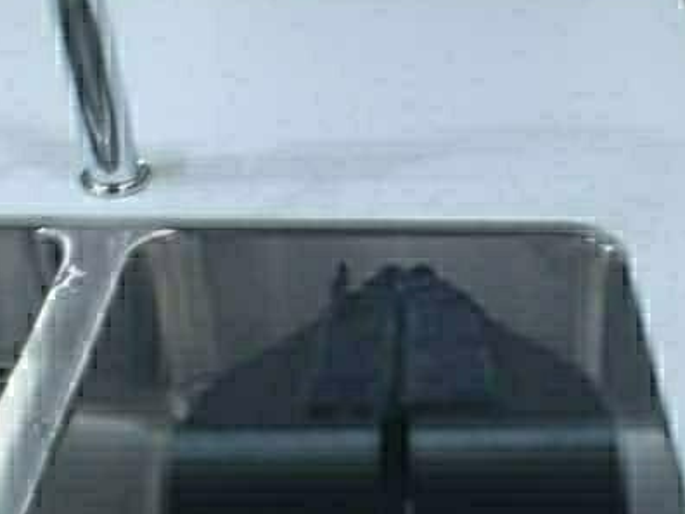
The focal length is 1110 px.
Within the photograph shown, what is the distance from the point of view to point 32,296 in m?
0.780

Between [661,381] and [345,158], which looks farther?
[345,158]

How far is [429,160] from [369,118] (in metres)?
0.086

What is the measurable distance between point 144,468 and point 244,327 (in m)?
0.122

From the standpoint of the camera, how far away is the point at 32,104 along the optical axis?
996 millimetres

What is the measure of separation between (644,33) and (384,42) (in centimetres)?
25.3

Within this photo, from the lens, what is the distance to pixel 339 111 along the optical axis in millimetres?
959

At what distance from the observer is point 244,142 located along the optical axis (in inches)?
36.20

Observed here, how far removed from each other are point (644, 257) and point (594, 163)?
12.4 centimetres

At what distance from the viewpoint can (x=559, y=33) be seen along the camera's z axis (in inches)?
42.08

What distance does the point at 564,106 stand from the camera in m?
0.947

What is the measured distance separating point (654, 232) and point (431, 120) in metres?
0.232

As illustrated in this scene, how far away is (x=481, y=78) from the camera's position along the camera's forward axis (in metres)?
0.998

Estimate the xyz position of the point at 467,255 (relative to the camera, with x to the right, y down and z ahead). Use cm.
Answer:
(9.1, -0.1, 80.3)

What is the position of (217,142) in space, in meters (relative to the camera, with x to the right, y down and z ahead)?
(-0.102, -0.094, 0.922)

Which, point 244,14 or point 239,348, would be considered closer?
point 239,348

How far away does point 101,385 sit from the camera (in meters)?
0.744

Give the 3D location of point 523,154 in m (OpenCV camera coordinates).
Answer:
(0.145, -0.082, 0.885)

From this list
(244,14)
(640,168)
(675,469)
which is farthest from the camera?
(244,14)

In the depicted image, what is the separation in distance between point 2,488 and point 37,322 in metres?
0.136

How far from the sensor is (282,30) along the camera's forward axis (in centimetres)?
110.5

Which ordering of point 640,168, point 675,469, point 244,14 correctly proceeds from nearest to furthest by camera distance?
1. point 675,469
2. point 640,168
3. point 244,14

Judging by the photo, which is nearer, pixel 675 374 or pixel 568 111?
pixel 675 374
